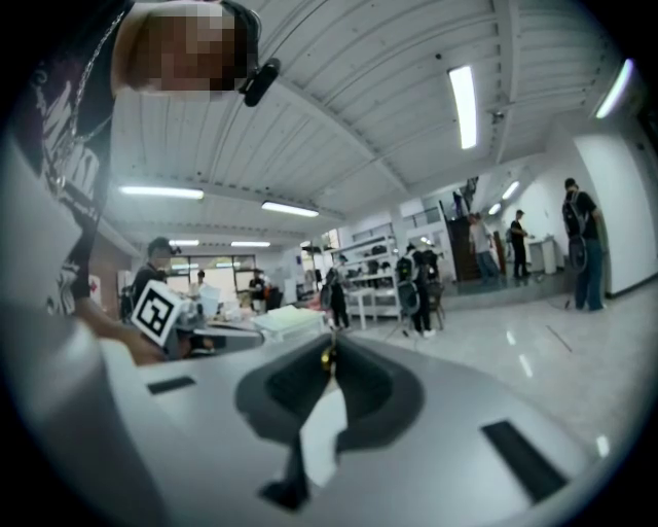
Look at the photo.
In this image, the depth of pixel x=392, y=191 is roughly 11 feet.
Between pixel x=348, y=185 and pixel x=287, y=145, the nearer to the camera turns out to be pixel x=287, y=145.
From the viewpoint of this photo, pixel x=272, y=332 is 4 feet away.
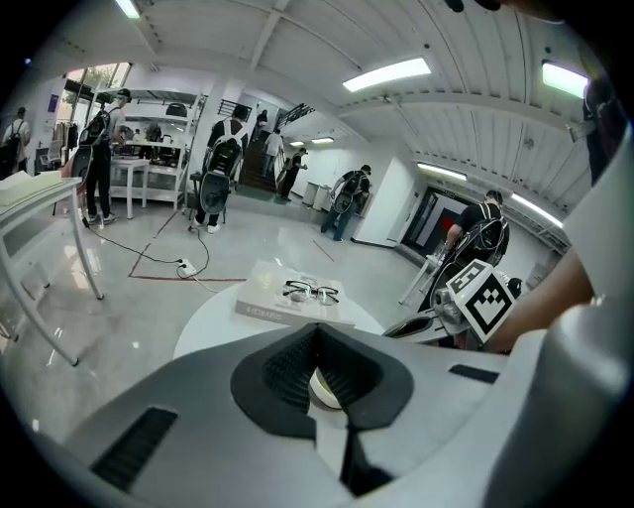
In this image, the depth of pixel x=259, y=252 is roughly 6 feet.
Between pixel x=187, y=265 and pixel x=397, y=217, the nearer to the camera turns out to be pixel x=187, y=265.
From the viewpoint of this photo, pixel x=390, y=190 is 12 feet away.
